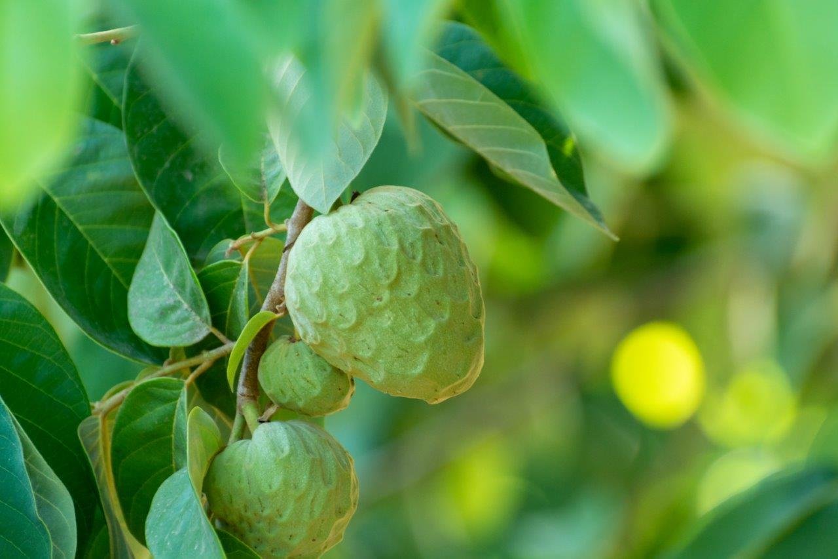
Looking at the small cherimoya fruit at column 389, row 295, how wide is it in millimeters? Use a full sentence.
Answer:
For the small cherimoya fruit at column 389, row 295, the width is 90 mm.
